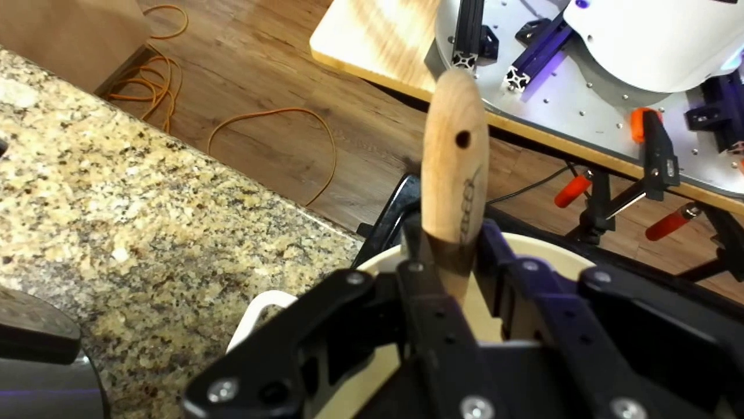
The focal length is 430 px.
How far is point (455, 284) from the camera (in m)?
0.165
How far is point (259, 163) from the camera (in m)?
1.430
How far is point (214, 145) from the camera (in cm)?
144.8
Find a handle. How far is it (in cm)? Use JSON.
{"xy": [455, 132], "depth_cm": 13.7}
